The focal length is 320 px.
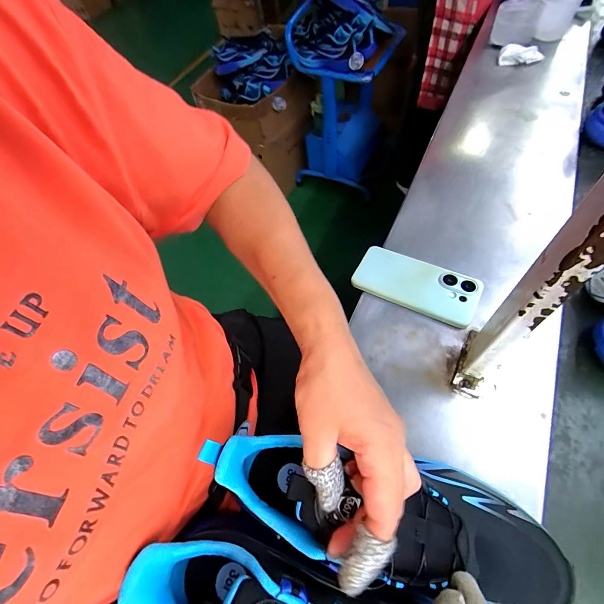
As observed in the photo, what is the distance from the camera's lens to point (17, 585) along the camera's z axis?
13.4 cm

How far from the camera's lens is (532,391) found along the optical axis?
0.355 metres

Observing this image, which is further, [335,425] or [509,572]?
[509,572]

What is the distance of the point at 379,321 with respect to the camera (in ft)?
1.404

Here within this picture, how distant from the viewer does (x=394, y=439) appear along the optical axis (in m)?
0.194

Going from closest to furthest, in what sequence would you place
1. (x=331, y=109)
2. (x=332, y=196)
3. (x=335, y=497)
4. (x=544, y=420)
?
(x=335, y=497) → (x=544, y=420) → (x=331, y=109) → (x=332, y=196)

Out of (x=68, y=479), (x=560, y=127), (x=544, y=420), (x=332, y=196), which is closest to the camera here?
(x=68, y=479)

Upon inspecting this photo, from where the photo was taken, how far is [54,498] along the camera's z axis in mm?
150

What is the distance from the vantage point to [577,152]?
0.618 m

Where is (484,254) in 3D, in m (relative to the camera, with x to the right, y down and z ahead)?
(0.264, -0.069, 0.469)

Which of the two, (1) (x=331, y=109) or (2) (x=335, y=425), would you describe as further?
(1) (x=331, y=109)

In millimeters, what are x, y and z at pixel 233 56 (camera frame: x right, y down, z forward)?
(-281, -1004, 1322)

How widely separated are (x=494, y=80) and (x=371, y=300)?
0.672 meters

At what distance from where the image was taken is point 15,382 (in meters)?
0.134

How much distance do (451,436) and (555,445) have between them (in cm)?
10.7

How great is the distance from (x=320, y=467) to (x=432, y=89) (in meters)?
1.295

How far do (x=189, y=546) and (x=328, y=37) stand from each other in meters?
1.396

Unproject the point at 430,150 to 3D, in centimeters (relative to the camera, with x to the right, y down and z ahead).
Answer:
(25.0, -29.4, 62.8)

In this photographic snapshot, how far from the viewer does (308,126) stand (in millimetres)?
1434

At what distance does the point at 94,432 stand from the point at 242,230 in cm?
17.2

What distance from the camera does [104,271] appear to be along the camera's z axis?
17.8 cm

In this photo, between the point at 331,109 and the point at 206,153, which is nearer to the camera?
the point at 206,153

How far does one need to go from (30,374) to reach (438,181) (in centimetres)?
60.9
